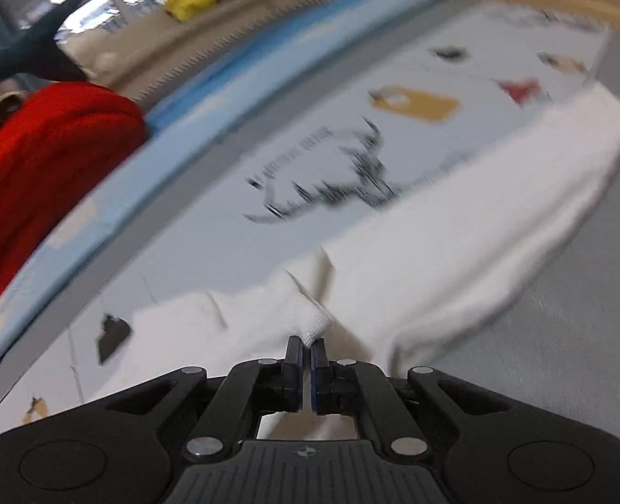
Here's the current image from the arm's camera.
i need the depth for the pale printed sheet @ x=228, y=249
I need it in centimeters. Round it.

35 centimeters

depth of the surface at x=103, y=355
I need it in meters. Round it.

0.32 meters

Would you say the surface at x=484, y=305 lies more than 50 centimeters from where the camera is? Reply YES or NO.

NO

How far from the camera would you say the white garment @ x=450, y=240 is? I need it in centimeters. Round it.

26 centimeters

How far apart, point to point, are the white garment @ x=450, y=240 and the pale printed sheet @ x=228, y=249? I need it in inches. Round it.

8 inches

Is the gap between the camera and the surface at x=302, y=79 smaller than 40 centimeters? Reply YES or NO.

NO

